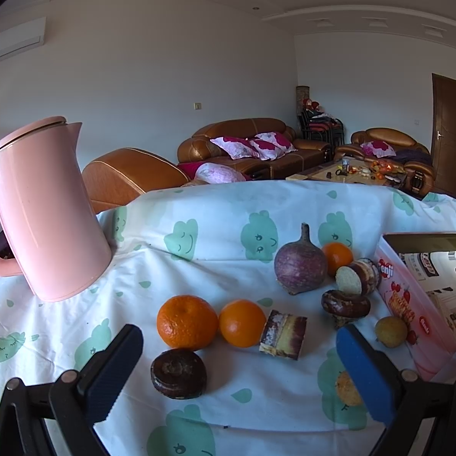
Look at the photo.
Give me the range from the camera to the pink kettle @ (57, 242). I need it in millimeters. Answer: Estimated at 215 millimeters.
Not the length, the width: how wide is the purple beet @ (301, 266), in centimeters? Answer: 5 centimeters wide.
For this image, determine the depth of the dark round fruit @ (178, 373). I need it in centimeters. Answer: That's 14 centimeters.
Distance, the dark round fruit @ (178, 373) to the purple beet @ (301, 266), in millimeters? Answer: Estimated: 131 millimeters.
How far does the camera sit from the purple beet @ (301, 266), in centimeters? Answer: 20 centimeters.
